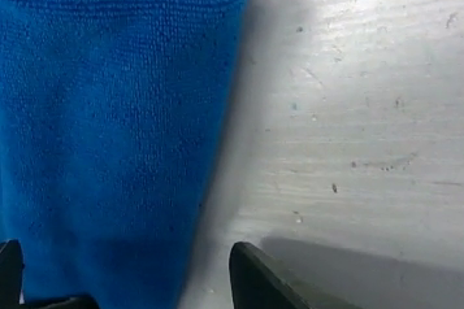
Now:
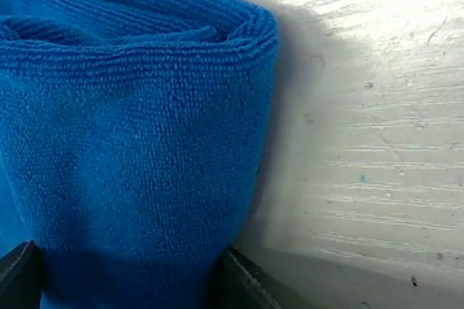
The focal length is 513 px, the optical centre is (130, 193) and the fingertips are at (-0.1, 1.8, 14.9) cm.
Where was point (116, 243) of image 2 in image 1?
[100, 168]
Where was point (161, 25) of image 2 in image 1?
out of view
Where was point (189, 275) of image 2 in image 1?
[163, 199]
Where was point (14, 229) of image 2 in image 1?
out of view
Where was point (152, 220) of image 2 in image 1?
[135, 146]
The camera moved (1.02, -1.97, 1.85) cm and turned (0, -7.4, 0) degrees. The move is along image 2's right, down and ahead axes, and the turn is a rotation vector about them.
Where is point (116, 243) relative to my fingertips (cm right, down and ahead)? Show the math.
Match in image 1: (100, 168)
Lens distortion: small
With the camera's turn undone = (100, 168) rotated by (0, 7.4, 0) degrees = (166, 168)
Shift in y = 168 - 243 = -75 px
Pixels from centre = 168 - 193 = -25 px
Depth = (focal length · move down - pixels from centre · move ahead) / shift = (513 · (-1.97) - (-25) · 1.85) / (-75) = (-1010.61 - (-46.25)) / (-75) = -964.36 / (-75) = 12.9 cm
Right of the camera = (x - centre x) · depth / focal length = (116 - 130) · 12.9 / 513 = -0.4 cm
Down from the camera = (y - centre y) · depth / focal length = (243 - 193) · 12.9 / 513 = 1.3 cm
Offset = (right, down, depth) - fingertips = (-0.4, 1.3, 12.9) - (-0.1, 1.8, 14.9) = (-0.3, -0.5, -2.0) cm
Between the fingers? no
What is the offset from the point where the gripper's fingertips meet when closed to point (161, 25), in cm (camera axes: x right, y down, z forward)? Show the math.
Match in image 1: out of view, so can't triangulate
Depth by eye ≈ 13.0 cm
Right of the camera = (x - centre x) · depth / focal length = (161 - 130) · 13.0 / 513 = 0.8 cm
Down from the camera = (y - centre y) · depth / focal length = (25 - 193) · 13.0 / 513 = -4.3 cm
Offset = (right, down, depth) - fingertips = (0.8, -4.3, 13.0) - (-0.1, 1.8, 14.9) = (0.9, -6.1, -1.9) cm
Between the fingers? no
